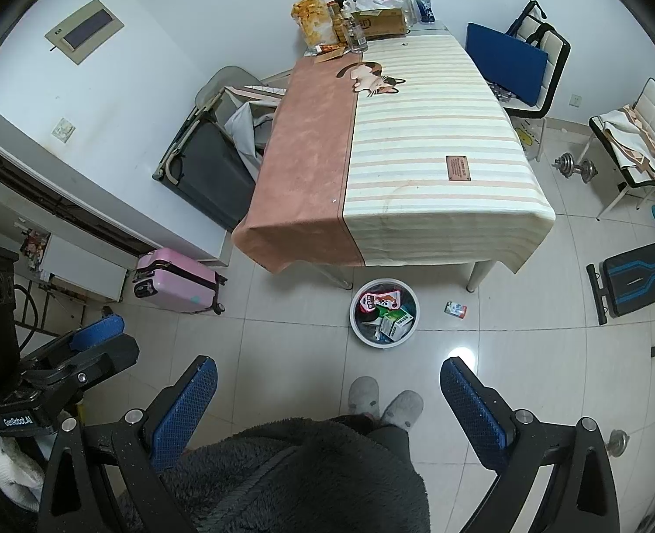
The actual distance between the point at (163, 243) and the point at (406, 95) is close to 1.38 meters.
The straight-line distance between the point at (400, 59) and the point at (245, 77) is 0.98 meters.
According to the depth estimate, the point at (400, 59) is 0.74 meters from the camera.
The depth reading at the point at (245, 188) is 1.47 meters.
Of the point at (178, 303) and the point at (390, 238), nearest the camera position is the point at (390, 238).
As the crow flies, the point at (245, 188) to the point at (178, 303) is 0.74 meters.
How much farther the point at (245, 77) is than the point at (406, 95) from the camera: 0.60 meters.
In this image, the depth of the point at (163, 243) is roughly 1.31 meters.
